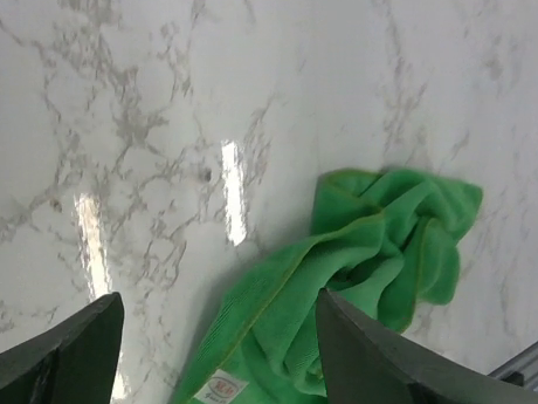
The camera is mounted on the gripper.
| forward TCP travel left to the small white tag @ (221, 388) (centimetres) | 4.2 |
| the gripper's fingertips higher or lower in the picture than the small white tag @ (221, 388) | higher |
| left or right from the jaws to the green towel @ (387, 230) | right |
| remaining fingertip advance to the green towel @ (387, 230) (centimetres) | 17.2 |
